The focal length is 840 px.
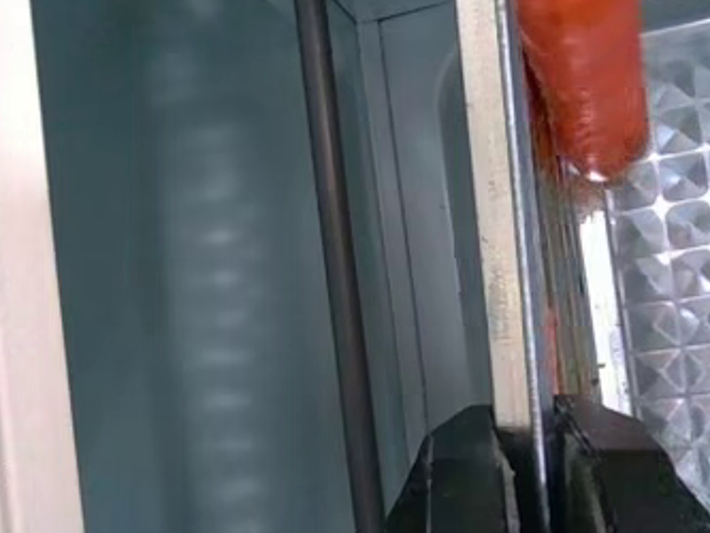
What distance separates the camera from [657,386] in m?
0.299

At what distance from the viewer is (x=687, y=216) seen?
11.99 inches

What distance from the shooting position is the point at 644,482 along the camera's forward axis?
0.068m

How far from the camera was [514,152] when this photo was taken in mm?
81

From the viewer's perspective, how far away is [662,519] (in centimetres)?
6.5

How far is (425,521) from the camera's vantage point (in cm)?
6.9

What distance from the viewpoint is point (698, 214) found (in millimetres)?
304

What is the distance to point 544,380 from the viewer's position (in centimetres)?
8.2
